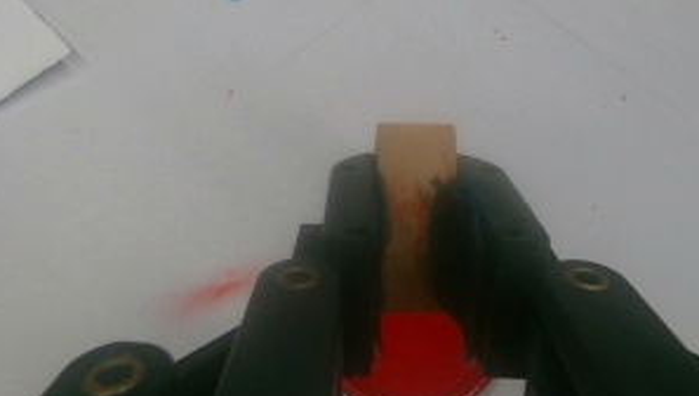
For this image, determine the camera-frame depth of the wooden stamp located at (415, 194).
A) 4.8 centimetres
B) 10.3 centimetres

B

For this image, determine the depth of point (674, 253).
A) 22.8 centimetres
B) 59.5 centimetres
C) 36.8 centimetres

A

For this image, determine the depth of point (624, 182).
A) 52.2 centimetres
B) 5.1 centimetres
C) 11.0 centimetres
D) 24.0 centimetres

D

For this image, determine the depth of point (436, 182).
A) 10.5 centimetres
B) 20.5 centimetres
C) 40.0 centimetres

A

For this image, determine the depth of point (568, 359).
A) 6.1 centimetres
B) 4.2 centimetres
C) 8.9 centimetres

A

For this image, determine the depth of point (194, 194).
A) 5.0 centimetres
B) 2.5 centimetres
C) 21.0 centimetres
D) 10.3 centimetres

C

